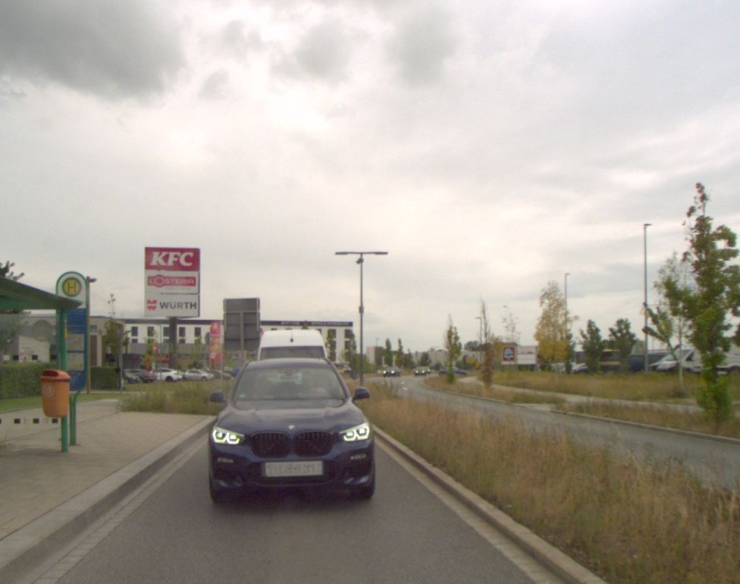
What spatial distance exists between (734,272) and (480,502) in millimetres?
12268

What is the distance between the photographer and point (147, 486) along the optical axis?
745 cm

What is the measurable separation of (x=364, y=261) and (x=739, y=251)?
53.2 ft

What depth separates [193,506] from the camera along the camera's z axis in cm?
649

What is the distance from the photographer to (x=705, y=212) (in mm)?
16036

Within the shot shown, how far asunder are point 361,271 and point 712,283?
52.2 ft

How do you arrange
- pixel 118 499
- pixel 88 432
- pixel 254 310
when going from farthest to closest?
pixel 254 310 > pixel 88 432 > pixel 118 499

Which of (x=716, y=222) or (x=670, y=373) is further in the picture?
(x=670, y=373)

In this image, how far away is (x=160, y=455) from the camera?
9190 millimetres

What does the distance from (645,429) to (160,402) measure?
44.1ft

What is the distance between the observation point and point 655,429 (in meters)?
15.5

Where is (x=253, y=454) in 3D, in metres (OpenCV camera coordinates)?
(-1.22, 1.66, 5.66)

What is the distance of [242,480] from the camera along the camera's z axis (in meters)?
5.55

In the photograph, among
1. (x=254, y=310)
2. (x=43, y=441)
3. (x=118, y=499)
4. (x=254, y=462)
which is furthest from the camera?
(x=254, y=310)

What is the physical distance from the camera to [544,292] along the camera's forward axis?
42.6 metres

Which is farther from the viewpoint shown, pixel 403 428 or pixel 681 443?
pixel 681 443

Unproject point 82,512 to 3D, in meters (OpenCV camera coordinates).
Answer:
(-3.06, 2.31, 5.50)

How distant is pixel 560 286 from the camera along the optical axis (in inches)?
1659

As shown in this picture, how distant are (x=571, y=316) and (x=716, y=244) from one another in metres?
26.2

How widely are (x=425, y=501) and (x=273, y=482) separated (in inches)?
82.6

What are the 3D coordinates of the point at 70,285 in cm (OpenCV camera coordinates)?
(-511, -13, 933)

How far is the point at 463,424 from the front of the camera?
40.7 ft
